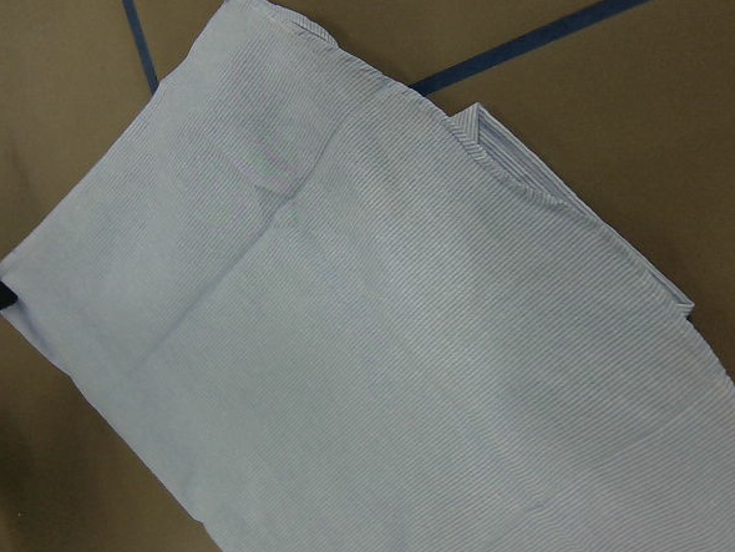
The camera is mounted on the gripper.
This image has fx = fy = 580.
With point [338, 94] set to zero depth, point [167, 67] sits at 6 centimeters.
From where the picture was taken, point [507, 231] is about 33 centimeters away.
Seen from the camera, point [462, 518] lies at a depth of 36 centimeters.
